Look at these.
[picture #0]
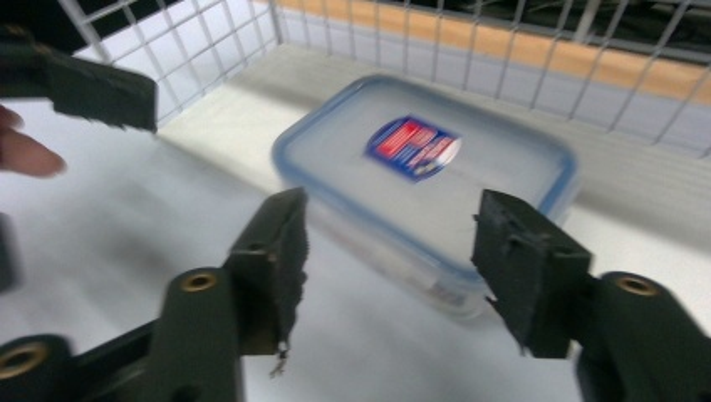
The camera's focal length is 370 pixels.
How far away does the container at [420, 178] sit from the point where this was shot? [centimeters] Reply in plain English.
Measured from the camera, the container at [420, 178] is 15.4 cm away.

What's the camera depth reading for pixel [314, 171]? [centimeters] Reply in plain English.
Seen from the camera, pixel [314, 171] lies at a depth of 16.5 cm.

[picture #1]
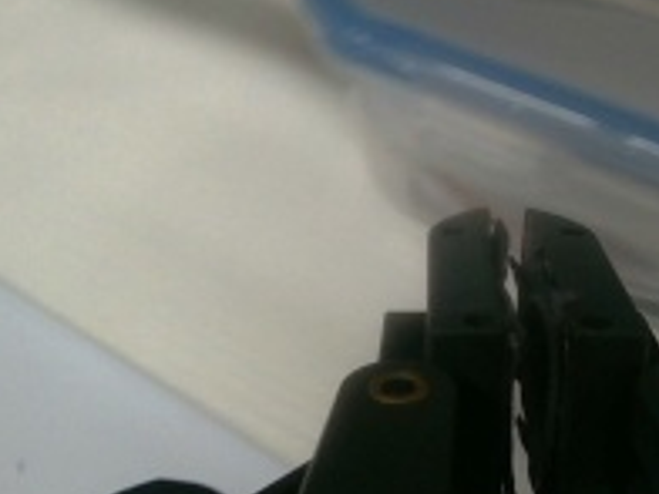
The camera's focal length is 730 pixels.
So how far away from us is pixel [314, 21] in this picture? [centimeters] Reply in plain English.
Pixel [314, 21] lies at roughly 11.2 cm from the camera.

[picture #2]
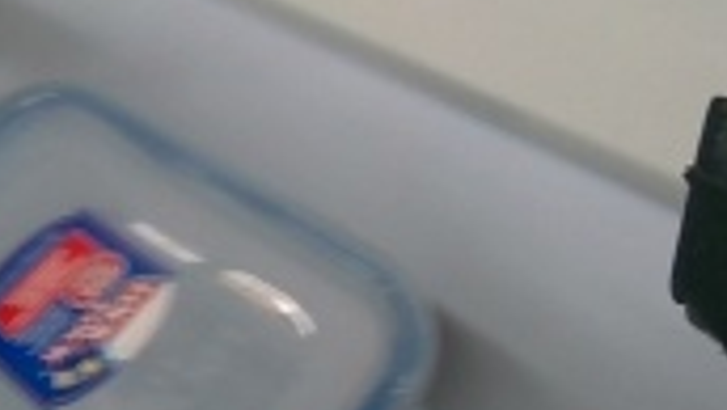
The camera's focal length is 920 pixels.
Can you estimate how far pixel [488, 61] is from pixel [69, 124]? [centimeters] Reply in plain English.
As the crow flies, pixel [69, 124] to pixel [488, 61] is 11.6 cm.

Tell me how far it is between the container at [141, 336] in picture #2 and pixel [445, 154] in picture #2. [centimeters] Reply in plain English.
The estimated distance from pixel [445, 154] in picture #2 to the container at [141, 336] in picture #2 is 11.2 cm.

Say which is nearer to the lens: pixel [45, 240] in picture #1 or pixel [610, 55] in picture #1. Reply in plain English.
For pixel [45, 240] in picture #1 versus pixel [610, 55] in picture #1, closer to the camera is pixel [610, 55] in picture #1.

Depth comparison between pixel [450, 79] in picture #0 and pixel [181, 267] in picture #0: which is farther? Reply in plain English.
In terms of distance to the camera, between pixel [450, 79] in picture #0 and pixel [181, 267] in picture #0 the larger belongs to pixel [450, 79] in picture #0.

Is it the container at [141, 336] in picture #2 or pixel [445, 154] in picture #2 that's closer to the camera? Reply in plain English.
Between the container at [141, 336] in picture #2 and pixel [445, 154] in picture #2, the one more in the foreground is the container at [141, 336] in picture #2.

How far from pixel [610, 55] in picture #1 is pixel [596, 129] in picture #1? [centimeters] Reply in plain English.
The segment joining pixel [596, 129] in picture #1 and pixel [610, 55] in picture #1 has a length of 1.2 cm.

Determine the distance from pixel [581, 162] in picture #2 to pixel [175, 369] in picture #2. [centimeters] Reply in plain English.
The actual distance between pixel [581, 162] in picture #2 and pixel [175, 369] in picture #2 is close to 12.9 cm.

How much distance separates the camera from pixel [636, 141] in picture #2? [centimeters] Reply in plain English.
The photo places pixel [636, 141] in picture #2 at a depth of 24.1 cm.

